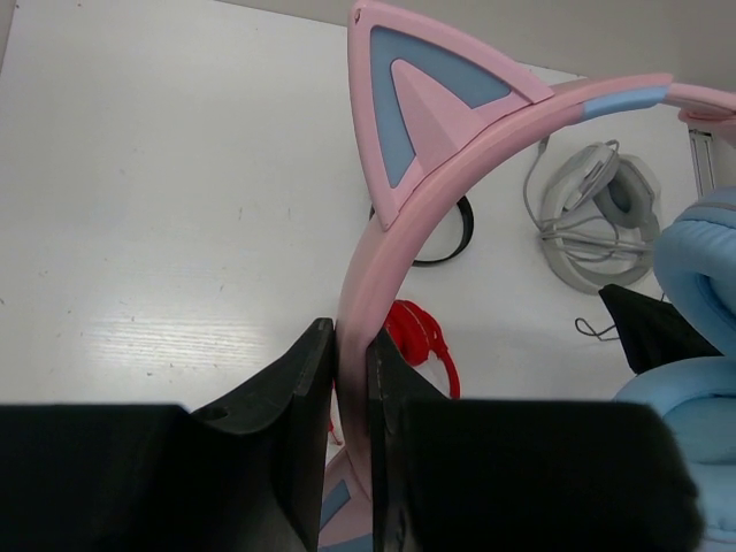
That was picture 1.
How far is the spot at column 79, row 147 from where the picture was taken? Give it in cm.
Maybe 56 cm.
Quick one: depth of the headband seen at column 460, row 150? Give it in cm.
I'd estimate 11 cm.
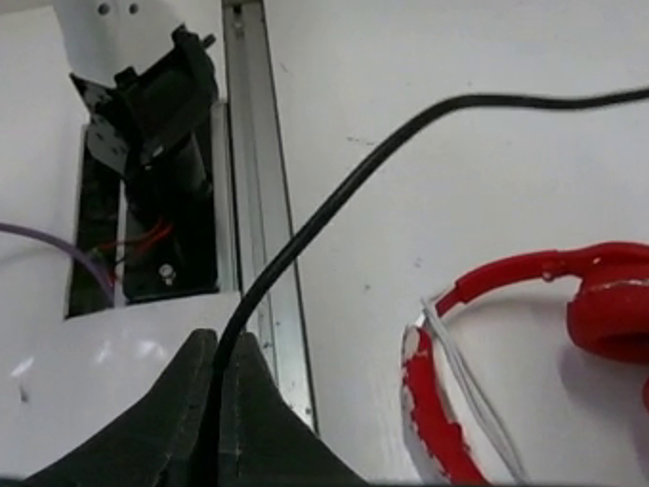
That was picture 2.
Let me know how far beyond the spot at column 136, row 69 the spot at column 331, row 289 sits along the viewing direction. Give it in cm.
Approximately 8 cm.
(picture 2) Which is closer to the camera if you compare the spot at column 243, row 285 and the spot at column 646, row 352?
The spot at column 646, row 352 is closer.
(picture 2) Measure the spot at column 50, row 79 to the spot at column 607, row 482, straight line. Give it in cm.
It's about 57 cm.
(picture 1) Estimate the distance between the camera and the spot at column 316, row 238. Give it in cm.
The depth is 62 cm.
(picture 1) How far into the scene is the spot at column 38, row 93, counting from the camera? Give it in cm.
About 56 cm from the camera.
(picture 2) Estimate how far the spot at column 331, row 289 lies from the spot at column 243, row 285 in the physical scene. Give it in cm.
Just about 7 cm.
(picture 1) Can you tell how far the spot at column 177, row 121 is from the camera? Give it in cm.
60 cm, roughly.
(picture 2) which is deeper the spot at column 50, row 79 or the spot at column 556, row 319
Farther: the spot at column 50, row 79
